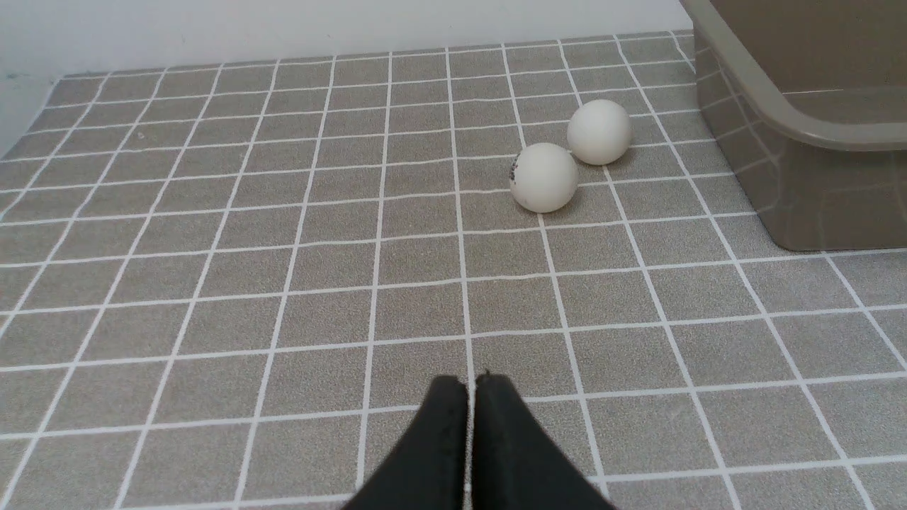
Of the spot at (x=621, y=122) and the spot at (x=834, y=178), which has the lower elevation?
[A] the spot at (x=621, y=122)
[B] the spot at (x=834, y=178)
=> [A] the spot at (x=621, y=122)
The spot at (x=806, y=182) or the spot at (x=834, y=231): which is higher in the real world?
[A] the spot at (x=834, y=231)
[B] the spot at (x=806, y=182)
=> [B] the spot at (x=806, y=182)
